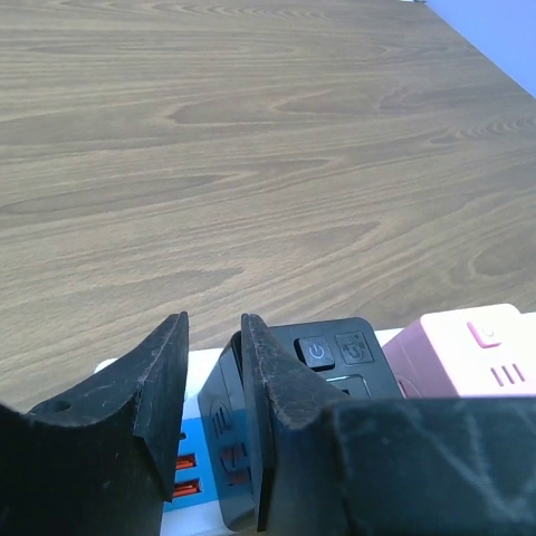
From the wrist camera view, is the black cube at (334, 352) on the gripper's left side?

No

